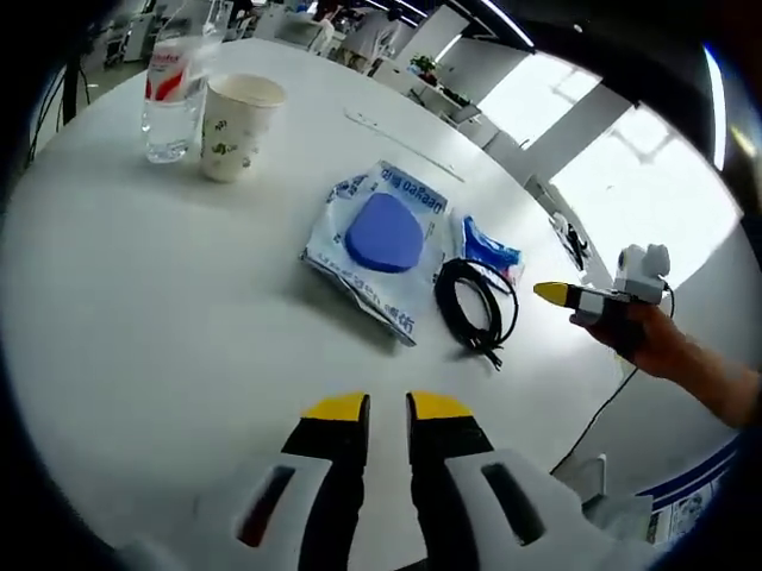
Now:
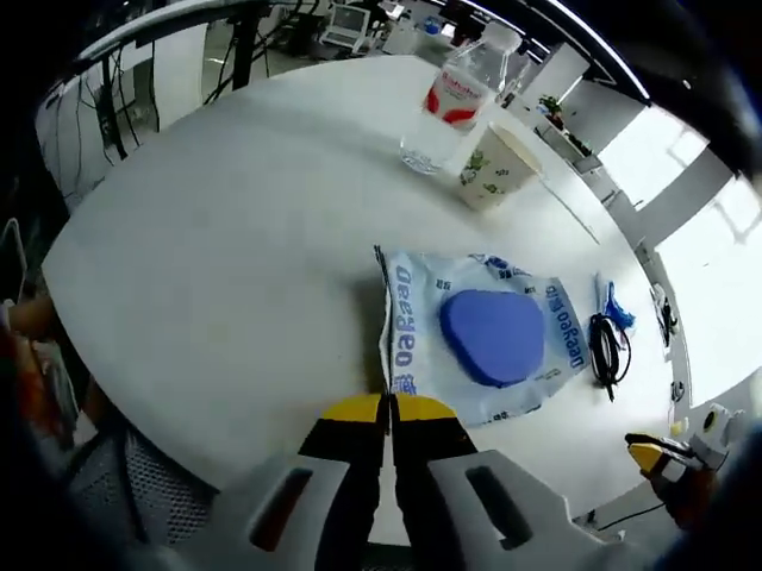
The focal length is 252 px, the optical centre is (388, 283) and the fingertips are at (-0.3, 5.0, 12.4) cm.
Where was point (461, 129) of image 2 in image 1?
[179, 99]
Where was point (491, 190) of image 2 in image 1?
[221, 151]
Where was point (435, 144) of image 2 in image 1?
[163, 128]
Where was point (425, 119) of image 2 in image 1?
[148, 108]
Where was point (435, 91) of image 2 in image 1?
[149, 75]
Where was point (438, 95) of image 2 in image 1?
[150, 78]
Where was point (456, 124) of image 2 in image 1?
[169, 97]
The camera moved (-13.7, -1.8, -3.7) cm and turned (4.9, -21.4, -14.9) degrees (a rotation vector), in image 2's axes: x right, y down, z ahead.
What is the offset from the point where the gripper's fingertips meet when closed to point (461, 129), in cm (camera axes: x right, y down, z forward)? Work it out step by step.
In image 1: (179, 99)
Lens distortion: too large to triangulate
Depth ≈ 18.6 cm
Right of the camera ≈ 6.5 cm
Down from the camera ≈ -13.7 cm
From the fingertips = (right, down, depth) - fingertips = (6.5, -13.7, 18.6) - (-0.3, 5.0, 12.4) = (6.8, -18.7, 6.2) cm
Would closing now pinch that exact spot? no
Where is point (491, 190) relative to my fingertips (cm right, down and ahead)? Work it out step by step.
In image 1: (221, 151)
Lens distortion: too large to triangulate
Depth ≈ 21.8 cm
Right of the camera ≈ 10.0 cm
Down from the camera ≈ -9.0 cm
From the fingertips = (right, down, depth) - fingertips = (10.0, -9.0, 21.8) - (-0.3, 5.0, 12.4) = (10.3, -14.0, 9.4) cm
Would closing now pinch that exact spot? no
